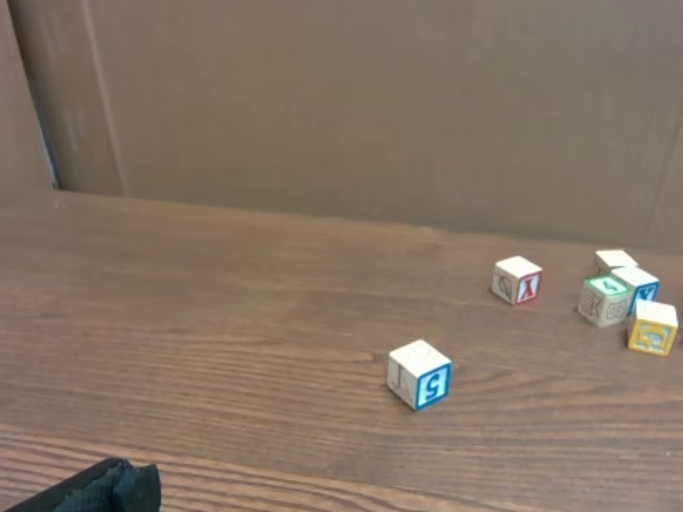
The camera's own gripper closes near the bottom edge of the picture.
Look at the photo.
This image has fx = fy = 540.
gripper tip distance to the pale cube at pixel 517,275 (mm):
387
the white-sided cube at pixel 417,366 depth (from camera) (mm):
348
the green-faced cube at pixel 607,296 offset from the jaw tips along pointing direction (mm):
328
